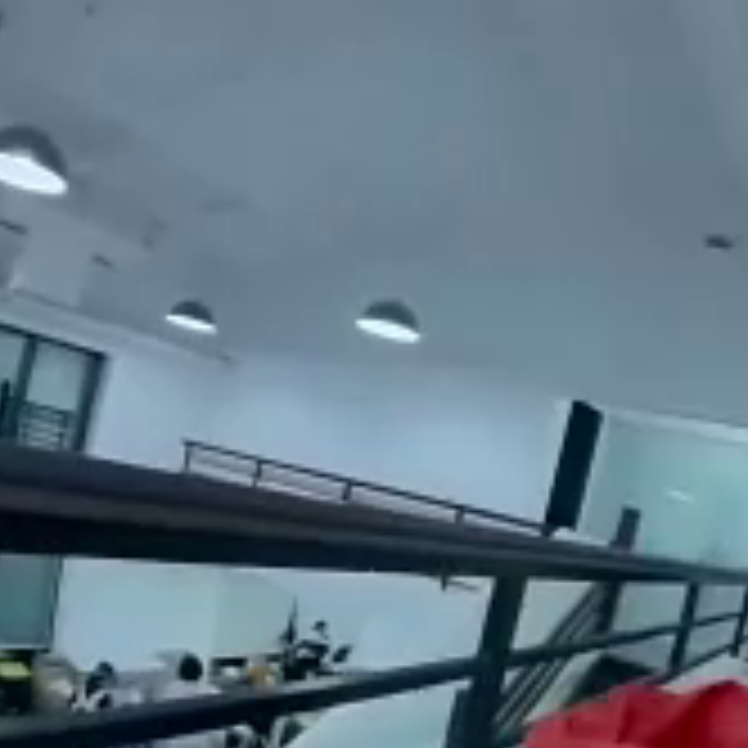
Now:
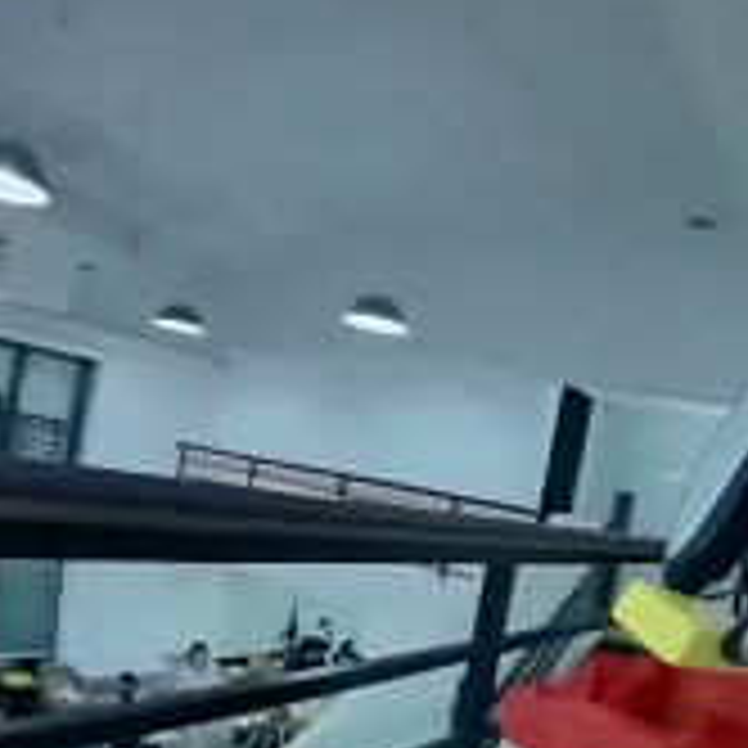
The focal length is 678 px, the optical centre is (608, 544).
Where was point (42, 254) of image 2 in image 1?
[58, 244]
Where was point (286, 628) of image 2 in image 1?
[283, 631]
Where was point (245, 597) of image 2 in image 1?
[244, 598]
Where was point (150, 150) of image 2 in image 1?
[171, 146]
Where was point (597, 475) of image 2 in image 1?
[602, 491]
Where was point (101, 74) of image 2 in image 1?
[125, 67]
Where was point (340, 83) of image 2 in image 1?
[363, 87]
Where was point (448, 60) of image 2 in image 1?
[472, 69]
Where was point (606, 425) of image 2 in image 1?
[613, 441]
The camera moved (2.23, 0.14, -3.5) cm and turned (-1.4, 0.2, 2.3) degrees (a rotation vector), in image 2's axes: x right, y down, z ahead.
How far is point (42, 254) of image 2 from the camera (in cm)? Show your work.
Same point in image 1: (58, 244)
Lens distortion: too large to triangulate
Depth by eye ~ 471.6 cm
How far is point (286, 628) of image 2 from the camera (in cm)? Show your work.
Same point in image 1: (283, 631)
Lens distortion: too large to triangulate
Depth by eye ~ 658.6 cm
